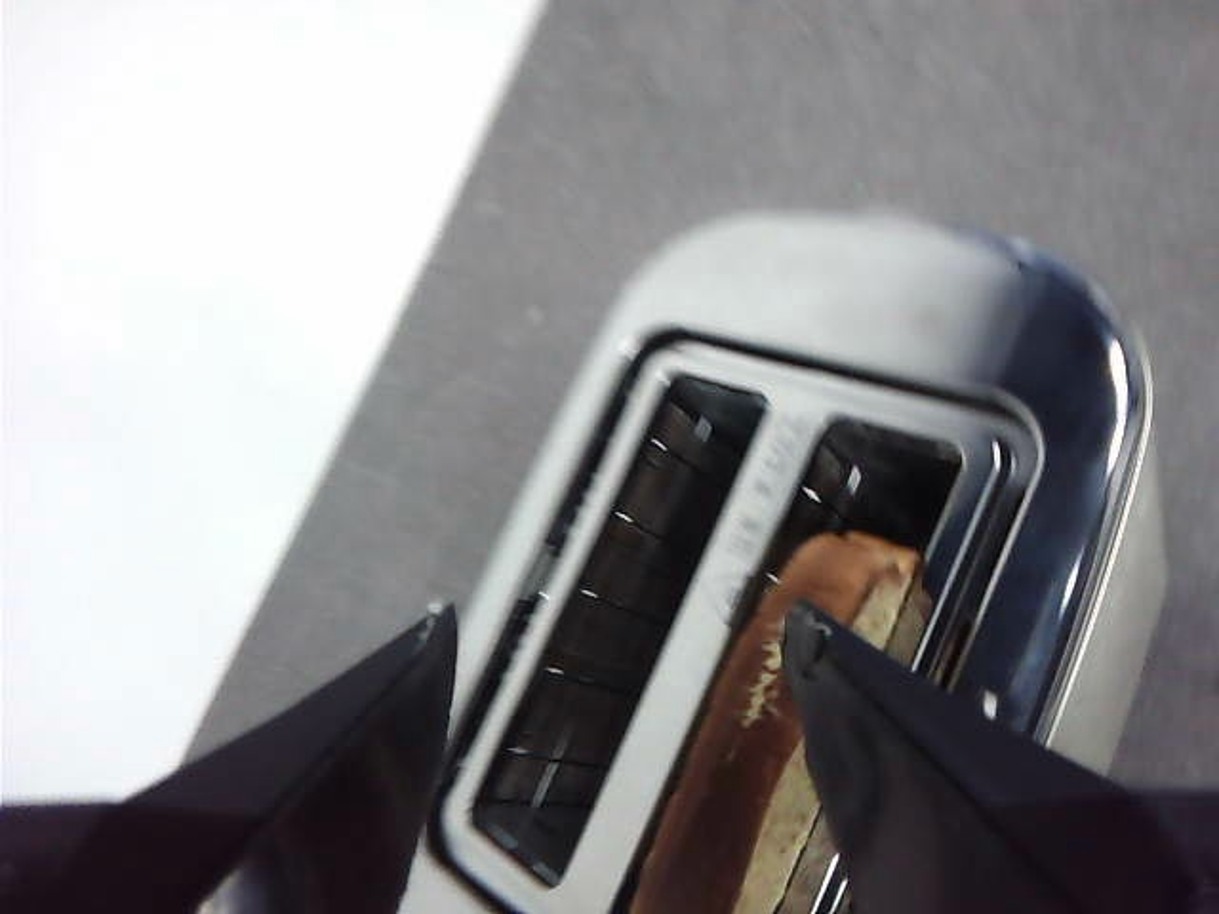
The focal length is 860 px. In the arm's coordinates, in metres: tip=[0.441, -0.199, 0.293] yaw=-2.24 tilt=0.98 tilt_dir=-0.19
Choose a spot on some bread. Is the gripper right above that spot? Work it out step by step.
Bread: pixel (764, 760)
Spot straight below the gripper: (769, 714)
Error right in the image: about -0.003 m
Error up in the image: about -0.007 m
Image right, in the arm's axes = (cos(yaw), sin(yaw)) = (cos(-2.24), sin(-2.24)) = (-0.620, -0.784)
Image up, in the arm's axes = (-sin(yaw), cos(yaw)) = (0.784, -0.620)
Move = error right * image right + error up * image up = -0.003 * (-0.620, -0.784) + (-0.007) * (0.784, -0.620) = (-0.004, 0.007) m
New position = tip + move = (0.441, -0.199) + (-0.004, 0.007) = (0.437, -0.192) m
Length of the move = sqrt((-0.004)^2 + 0.007^2) = 0.008 m
Lined up (within 0.02 m)? 0.008 < 0.02, so yes
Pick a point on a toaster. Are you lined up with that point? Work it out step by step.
Toaster: pixel (1065, 402)
Spot straight below the gripper: (769, 714)
Error right in the image: about 0.055 m
Error up in the image: about 0.072 m
Image right, in the arm's axes = (cos(yaw), sin(yaw)) = (cos(-2.24), sin(-2.24)) = (-0.620, -0.784)
Image up, in the arm's axes = (-sin(yaw), cos(yaw)) = (0.784, -0.620)
Move = error right * image right + error up * image up = 0.055 * (-0.620, -0.784) + 0.072 * (0.784, -0.620) = (0.022, -0.088) m
New position = tip + move = (0.441, -0.199) + (0.022, -0.088) = (0.463, -0.287) m
Length of the move = sqrt(0.022^2 + (-0.088)^2) = 0.091 m
Lined up (within 0.02 m)? 0.091 >= 0.02, so no
